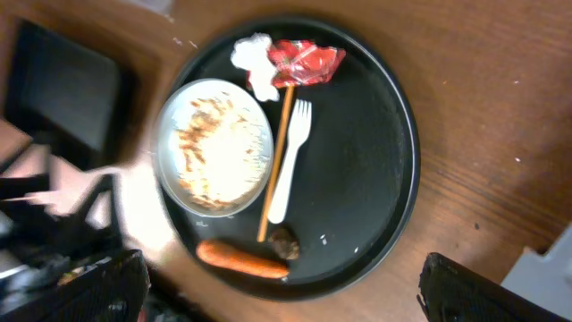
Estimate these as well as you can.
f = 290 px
How far are the gripper fingertips from the white tissue, in meters? Return JSON. Answer: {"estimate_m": 0.313}
how far do I still have to push forward to be even with the fork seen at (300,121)
Measure in meters. Return JSON. Answer: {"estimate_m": 0.282}
How far should I advance the hand so its fingertips are level with the chopstick, in meters? Return JSON. Answer: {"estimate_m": 0.294}
